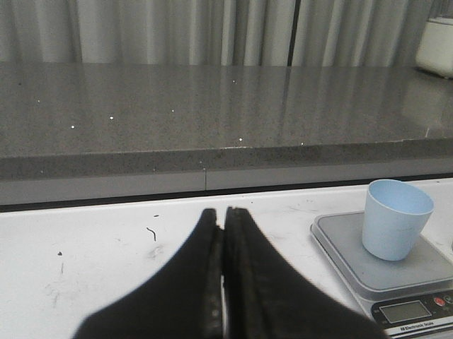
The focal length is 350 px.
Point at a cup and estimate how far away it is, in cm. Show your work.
Pixel: (391, 243)
Opposite edges: (372, 253), (408, 183)
Size in pixels = sqrt((408 - 372)**2 + (253 - 183)**2) = 79 px
Actual size ~ 10.2 cm
Depth = focal length * actual size / size in pixels = 350 * 10.2 / 79 = 45.2 cm
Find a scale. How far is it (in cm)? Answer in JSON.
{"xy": [406, 293], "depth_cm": 41.5}
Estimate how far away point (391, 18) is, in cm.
123.7
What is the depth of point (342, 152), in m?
0.64
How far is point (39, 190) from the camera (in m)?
0.56
